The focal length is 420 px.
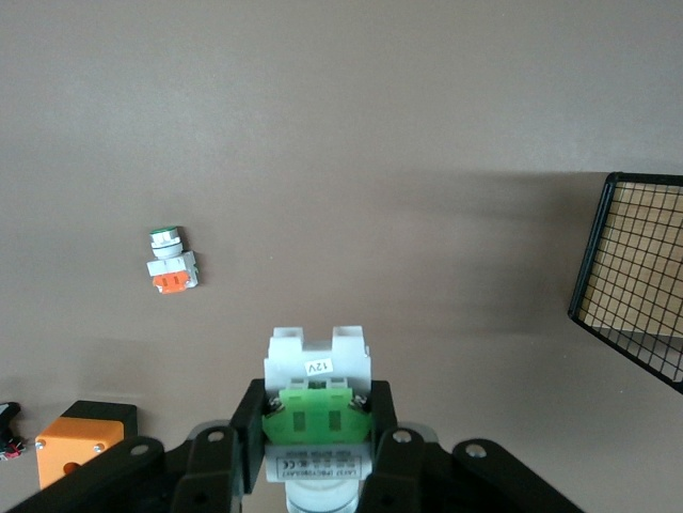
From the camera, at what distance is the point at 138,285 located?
0.436 metres

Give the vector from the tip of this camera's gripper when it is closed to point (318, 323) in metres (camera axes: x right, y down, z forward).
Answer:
(-0.018, 0.005, 0.283)

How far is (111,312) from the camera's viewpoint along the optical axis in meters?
0.443

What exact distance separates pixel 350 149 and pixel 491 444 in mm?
334

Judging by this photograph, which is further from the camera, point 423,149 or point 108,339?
point 108,339

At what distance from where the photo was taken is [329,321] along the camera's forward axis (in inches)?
17.59

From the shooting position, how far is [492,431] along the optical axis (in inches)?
18.98

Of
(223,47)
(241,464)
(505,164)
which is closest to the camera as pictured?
(241,464)

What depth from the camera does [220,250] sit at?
0.427 meters

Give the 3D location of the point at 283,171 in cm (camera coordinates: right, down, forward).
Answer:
(-6.1, -8.8, 40.8)

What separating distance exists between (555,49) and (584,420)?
40.4 cm

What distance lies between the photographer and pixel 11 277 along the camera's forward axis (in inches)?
17.00

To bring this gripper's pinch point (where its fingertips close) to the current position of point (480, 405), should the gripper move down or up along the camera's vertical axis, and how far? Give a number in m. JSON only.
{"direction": "down", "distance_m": 0.104}

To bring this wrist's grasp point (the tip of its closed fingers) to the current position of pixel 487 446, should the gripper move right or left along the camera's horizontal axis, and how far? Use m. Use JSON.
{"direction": "right", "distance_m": 0.048}

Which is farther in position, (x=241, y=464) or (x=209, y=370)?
(x=209, y=370)

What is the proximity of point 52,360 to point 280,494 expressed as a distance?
305 millimetres

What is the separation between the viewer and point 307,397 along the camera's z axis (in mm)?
141

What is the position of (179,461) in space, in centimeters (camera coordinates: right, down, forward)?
(-4.5, 5.5, 11.2)

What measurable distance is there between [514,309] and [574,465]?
0.221 m

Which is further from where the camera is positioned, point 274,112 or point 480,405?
point 480,405

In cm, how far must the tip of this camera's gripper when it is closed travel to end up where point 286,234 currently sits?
27.8

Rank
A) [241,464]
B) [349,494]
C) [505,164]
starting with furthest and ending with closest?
[505,164] > [349,494] > [241,464]

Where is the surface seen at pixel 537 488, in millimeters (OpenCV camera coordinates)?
(44, 52, 94)

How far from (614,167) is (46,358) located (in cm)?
63.5

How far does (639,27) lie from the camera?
0.378 metres

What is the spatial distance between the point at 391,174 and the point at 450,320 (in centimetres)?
16.9

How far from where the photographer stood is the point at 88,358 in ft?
1.497
